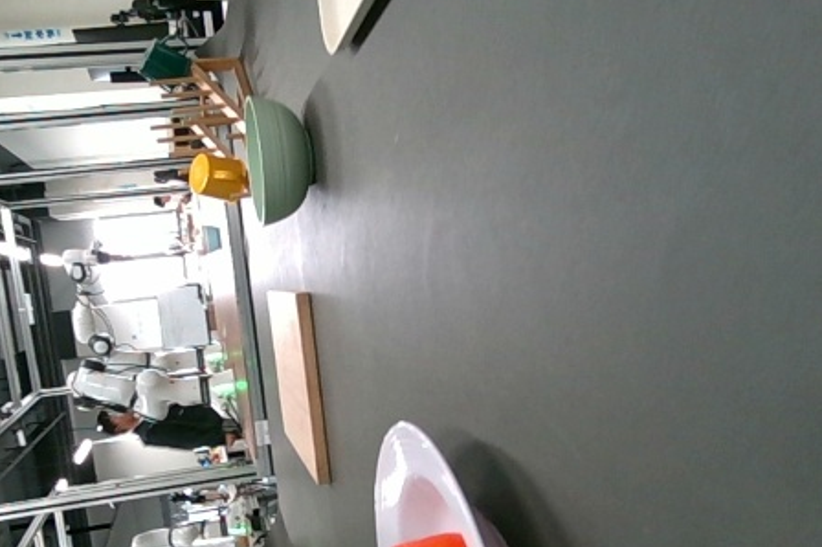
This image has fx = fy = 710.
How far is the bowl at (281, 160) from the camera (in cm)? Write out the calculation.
Real span ~ 11.1 cm
Edges: (276, 103), (284, 217)
Apparent span = sqrt((284 - 276)**2 + (217 - 103)**2) = 114 px
Distance from the camera = focal length * real span / apparent span = 710 * 11.1 / 114 = 69.1 cm
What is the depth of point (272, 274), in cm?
117.0
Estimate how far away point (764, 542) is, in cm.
18.7
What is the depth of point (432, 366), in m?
0.438
